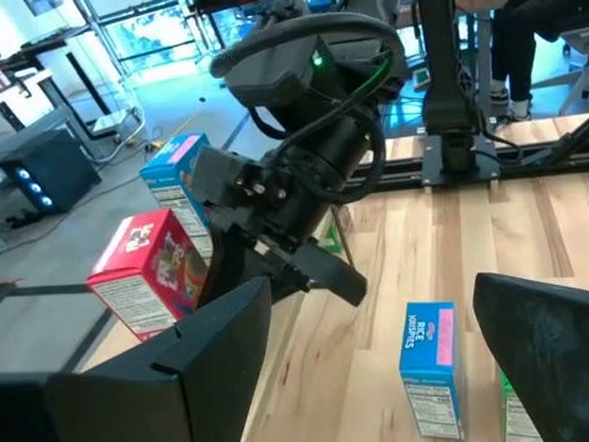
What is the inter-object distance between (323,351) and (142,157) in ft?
13.75

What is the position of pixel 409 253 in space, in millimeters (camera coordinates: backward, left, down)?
(-606, -180, 51)

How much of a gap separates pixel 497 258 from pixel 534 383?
522 mm

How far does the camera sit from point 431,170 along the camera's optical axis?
2.363ft

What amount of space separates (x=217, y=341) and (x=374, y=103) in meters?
0.28

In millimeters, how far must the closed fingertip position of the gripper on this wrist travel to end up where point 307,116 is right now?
206

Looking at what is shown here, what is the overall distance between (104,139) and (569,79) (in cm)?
449.0

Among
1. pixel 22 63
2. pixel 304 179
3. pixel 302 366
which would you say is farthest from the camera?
pixel 22 63

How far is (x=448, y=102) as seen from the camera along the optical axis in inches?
22.85

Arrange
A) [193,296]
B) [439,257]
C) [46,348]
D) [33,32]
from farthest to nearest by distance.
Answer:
[33,32]
[46,348]
[439,257]
[193,296]

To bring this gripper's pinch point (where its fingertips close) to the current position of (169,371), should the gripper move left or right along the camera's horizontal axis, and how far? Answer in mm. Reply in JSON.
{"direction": "left", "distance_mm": 39}

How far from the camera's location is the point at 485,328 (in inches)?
3.72

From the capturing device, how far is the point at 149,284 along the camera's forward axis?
1.071ft

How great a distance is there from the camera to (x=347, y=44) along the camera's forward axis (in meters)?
0.32

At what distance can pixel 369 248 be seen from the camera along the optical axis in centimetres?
64.9

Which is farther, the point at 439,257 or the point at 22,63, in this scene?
the point at 22,63

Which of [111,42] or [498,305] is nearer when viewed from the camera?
[498,305]

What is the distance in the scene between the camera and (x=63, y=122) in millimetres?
4136

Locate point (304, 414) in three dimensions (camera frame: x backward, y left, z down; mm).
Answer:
(-466, -13, 229)

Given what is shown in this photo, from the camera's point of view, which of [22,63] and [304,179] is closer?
[304,179]

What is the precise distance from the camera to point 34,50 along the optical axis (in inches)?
162.90

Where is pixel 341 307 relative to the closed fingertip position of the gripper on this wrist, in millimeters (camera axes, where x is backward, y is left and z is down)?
(-463, -48, 105)

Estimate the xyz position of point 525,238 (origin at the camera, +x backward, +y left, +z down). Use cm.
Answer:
(-54.5, -33.6, 2.6)

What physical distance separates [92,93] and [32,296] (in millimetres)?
2631

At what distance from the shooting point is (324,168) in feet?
1.03

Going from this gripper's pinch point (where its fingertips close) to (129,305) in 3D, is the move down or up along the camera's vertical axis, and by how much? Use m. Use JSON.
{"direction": "down", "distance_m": 0.049}

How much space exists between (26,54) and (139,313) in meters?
4.80
